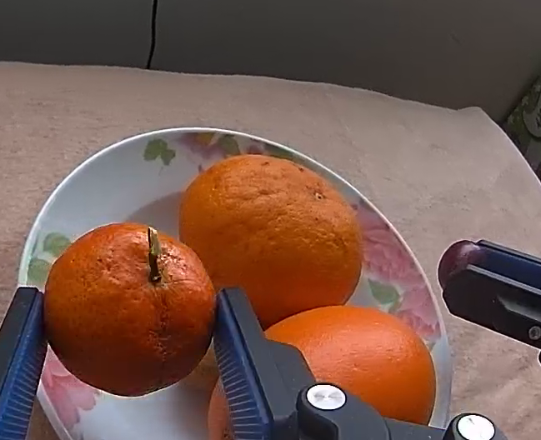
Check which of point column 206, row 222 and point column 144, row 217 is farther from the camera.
Point column 144, row 217
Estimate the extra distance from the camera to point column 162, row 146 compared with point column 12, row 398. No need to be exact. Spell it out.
Five inches
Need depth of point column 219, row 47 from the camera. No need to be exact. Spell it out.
Eighteen inches
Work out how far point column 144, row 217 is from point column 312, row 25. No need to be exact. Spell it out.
Fourteen inches
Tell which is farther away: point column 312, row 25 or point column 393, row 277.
Point column 312, row 25
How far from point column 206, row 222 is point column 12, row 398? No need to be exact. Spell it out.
Four inches
